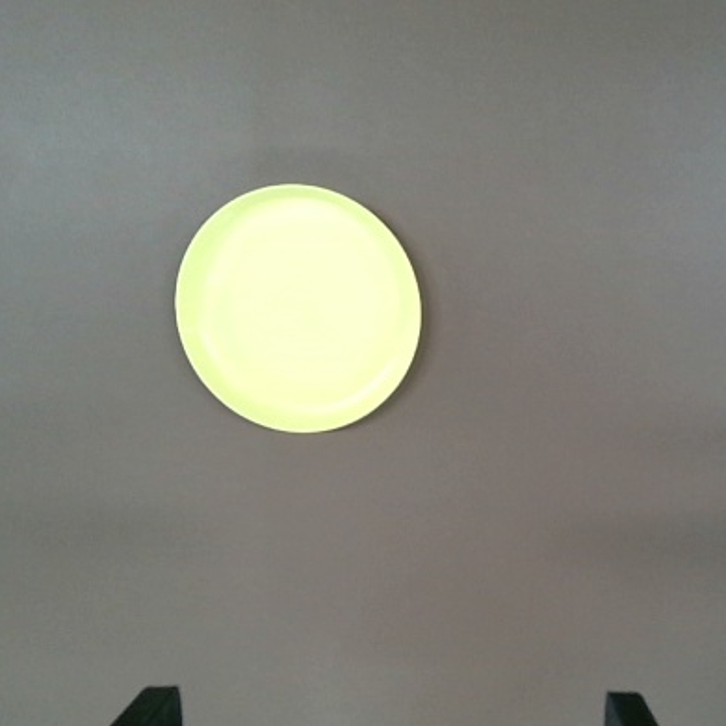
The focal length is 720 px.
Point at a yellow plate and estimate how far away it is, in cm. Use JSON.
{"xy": [298, 292], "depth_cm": 55.3}
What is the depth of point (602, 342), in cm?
56.6
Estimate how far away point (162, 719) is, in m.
0.139
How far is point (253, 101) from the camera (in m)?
0.520
